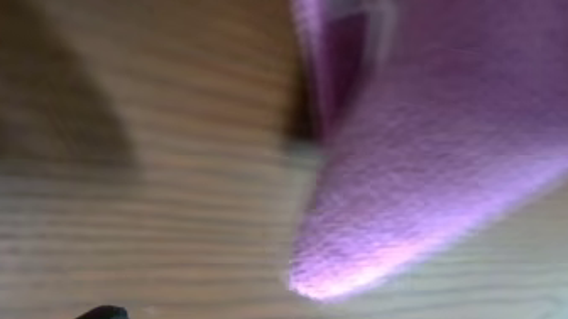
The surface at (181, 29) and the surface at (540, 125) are 7 centimetres apart.
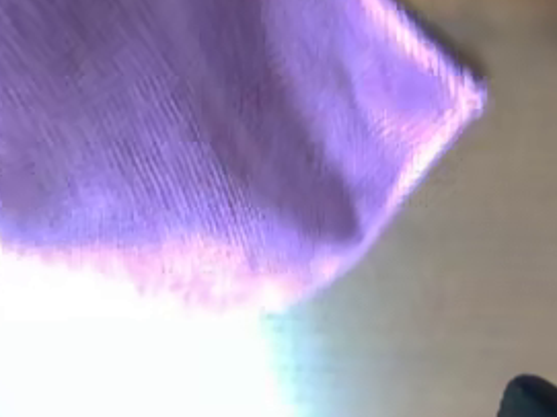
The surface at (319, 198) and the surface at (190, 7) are 5 centimetres apart.
